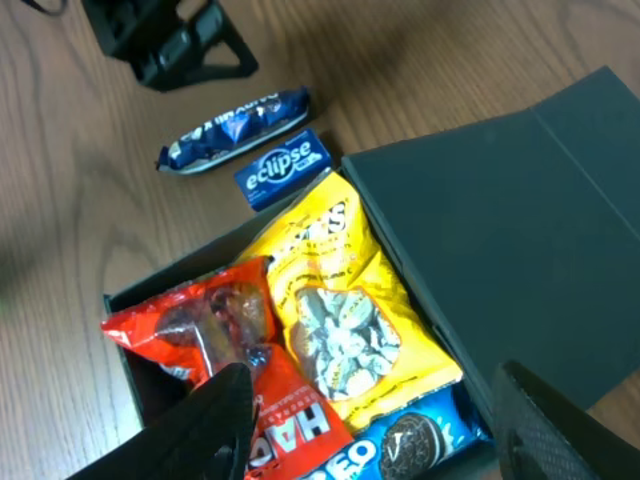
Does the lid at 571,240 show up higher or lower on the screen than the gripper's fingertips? The lid at 571,240 is higher in the picture.
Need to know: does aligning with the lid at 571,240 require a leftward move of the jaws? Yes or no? No
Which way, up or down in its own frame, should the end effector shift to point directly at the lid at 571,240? Move the gripper down.
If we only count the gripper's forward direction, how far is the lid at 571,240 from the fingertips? Around 20.2 cm to go.
